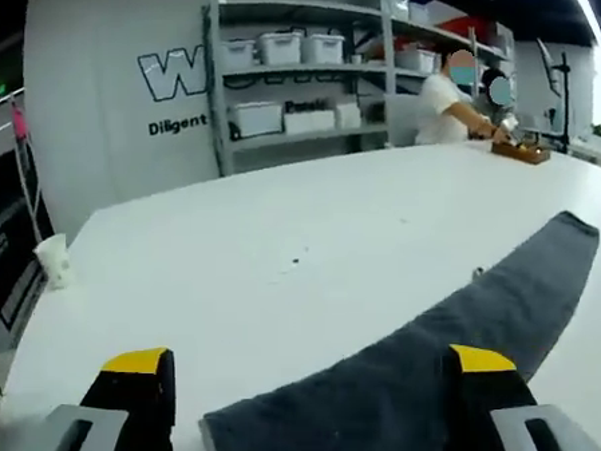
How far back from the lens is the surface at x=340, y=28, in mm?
2484 mm
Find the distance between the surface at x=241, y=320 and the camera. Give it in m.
0.321 m
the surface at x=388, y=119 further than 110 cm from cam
Yes
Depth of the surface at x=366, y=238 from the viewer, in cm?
47.3 cm
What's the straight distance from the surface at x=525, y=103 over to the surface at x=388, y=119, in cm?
440.8 cm
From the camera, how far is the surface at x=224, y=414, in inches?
6.9 in
